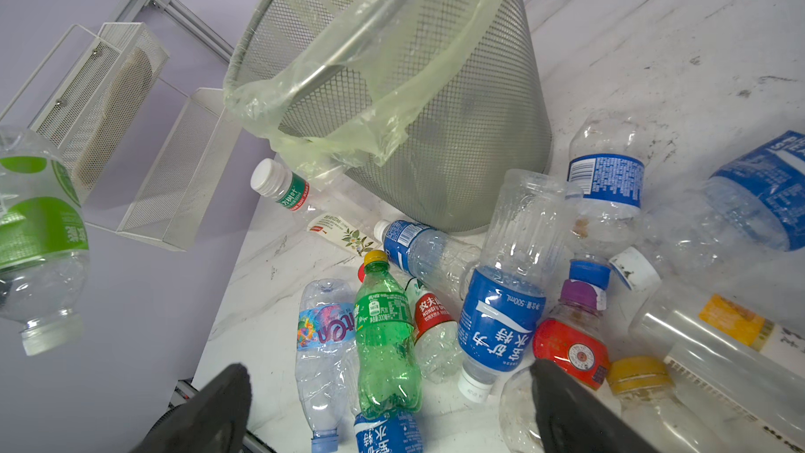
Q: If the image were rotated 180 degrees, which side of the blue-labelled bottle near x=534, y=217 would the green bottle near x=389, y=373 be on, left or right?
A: right
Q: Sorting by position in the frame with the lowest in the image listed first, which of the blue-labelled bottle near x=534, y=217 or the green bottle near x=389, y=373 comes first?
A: the green bottle
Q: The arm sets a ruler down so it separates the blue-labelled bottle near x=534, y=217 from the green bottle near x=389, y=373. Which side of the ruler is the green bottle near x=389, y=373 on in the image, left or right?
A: left
